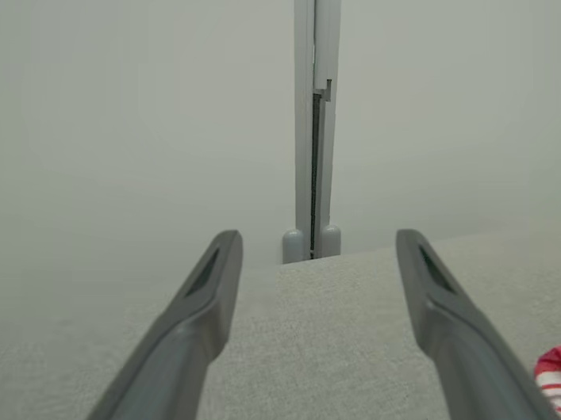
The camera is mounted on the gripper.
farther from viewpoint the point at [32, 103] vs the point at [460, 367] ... point at [32, 103]
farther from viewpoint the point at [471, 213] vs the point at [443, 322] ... point at [471, 213]
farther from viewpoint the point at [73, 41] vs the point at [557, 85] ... point at [557, 85]
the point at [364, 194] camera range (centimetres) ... 73
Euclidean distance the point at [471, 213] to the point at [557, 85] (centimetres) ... 31
